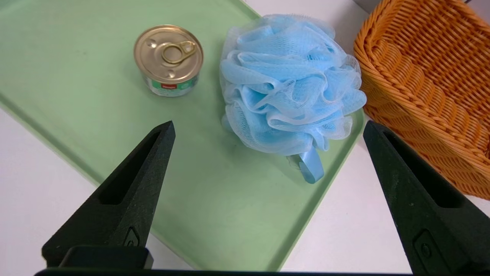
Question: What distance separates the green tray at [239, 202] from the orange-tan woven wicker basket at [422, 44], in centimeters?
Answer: 34.2 cm

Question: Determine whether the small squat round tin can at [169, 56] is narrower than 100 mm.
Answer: yes

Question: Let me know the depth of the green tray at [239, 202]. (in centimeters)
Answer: 25.2 cm

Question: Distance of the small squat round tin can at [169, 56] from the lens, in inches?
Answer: 9.5 in

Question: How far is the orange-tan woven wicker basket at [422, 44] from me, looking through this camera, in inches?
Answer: 13.8 in

